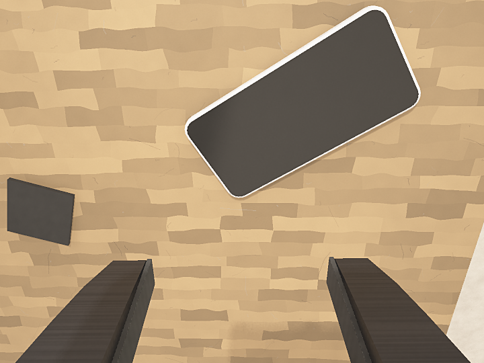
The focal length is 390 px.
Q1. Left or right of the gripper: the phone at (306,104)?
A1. right

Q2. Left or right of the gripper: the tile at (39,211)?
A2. left

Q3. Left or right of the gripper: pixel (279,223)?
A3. right

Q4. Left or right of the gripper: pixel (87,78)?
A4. left

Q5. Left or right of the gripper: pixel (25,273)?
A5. left

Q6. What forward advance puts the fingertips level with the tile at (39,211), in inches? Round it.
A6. approx. 8 inches

